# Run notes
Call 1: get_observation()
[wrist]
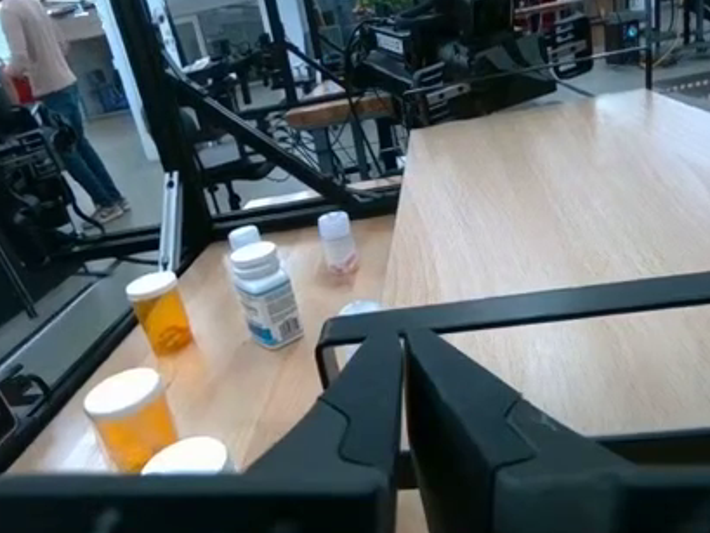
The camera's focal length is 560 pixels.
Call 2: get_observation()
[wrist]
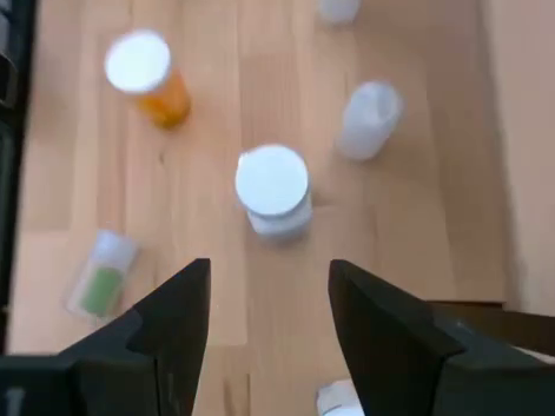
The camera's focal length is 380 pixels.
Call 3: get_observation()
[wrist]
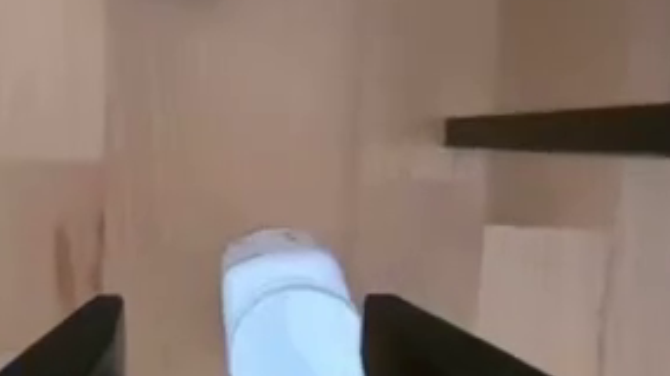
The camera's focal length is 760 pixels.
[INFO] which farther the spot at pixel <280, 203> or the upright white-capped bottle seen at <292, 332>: spot at pixel <280, 203>
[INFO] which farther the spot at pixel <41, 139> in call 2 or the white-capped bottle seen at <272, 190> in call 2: spot at pixel <41, 139> in call 2
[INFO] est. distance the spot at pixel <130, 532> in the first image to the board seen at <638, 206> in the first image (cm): 25.1
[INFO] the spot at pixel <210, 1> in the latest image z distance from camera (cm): 27.7
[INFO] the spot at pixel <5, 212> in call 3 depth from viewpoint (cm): 27.0
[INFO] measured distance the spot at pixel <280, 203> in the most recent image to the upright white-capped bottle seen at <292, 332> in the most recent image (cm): 8.7
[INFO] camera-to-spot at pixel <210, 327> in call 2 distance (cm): 27.1
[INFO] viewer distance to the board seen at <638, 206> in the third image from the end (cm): 24.2
